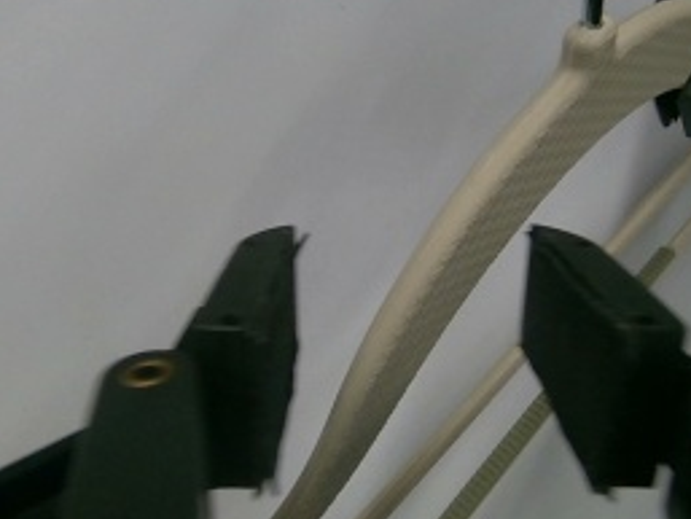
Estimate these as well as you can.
Q1. What's the depth of the surface at <608, 367> in this frame? Roughly is fine. Spell it out.
A1. three inches

Q2. Quick sanity check: the surface at <576, 340> more than 1.6 inches out from the camera? (yes/no)
A2. yes

Q3. Please tell me the depth of the surface at <20, 383> as seen from the camera. Roughly is fine. Spell it out.
A3. nine inches

Q4. If I'm looking through this camera, how far away is the surface at <461, 488>? Roughly is fine. Spell it out.
A4. eight inches

Q5. What's the camera depth reading for the surface at <391, 165>? Roughly is fine. Spell it out.
A5. ten inches

Q6. How far is the surface at <461, 488> located from the surface at <576, 340>? Roughly is fine. Spell it out.
A6. five inches

